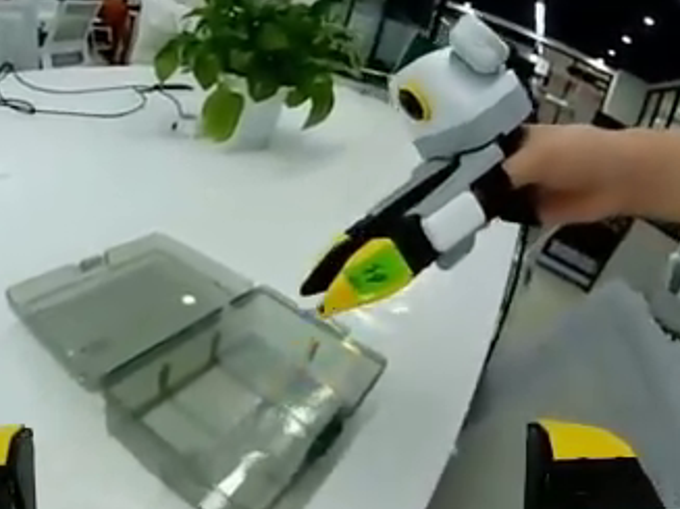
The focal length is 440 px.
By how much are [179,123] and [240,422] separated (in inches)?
25.88

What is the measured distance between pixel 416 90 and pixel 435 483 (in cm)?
26.3

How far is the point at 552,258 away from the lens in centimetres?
294.2

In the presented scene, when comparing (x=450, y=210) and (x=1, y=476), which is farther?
(x=450, y=210)

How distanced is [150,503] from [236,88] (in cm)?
62.4

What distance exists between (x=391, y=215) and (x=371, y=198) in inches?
17.33

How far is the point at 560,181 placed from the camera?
0.792ft

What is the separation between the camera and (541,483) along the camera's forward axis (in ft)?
0.27

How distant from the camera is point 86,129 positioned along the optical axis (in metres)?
0.62

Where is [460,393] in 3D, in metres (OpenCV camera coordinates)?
(0.111, 0.125, 0.373)

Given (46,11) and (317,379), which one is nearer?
(317,379)

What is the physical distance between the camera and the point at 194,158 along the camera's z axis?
644 millimetres

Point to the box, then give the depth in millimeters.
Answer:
[236, 408], 282 millimeters

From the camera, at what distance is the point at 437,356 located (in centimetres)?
41.2

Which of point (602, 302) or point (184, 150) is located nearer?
point (602, 302)

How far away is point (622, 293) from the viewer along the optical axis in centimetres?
31.3

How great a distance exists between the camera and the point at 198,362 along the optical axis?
291 millimetres

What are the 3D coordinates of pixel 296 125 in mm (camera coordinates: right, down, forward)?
(-100, -309, 1015)
